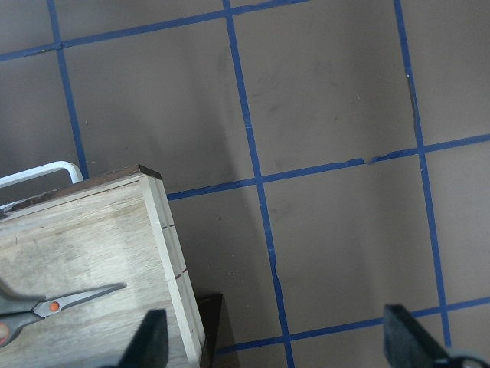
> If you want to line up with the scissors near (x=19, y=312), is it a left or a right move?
left
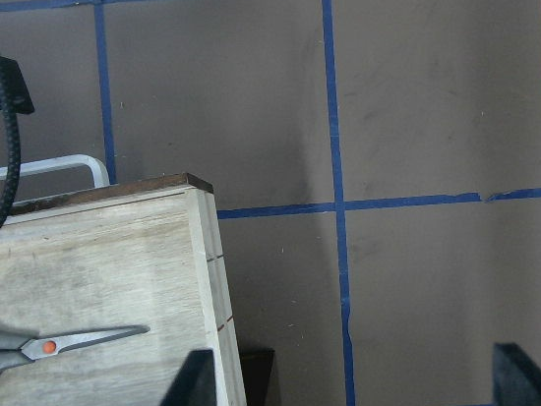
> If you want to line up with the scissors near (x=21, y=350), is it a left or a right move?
left
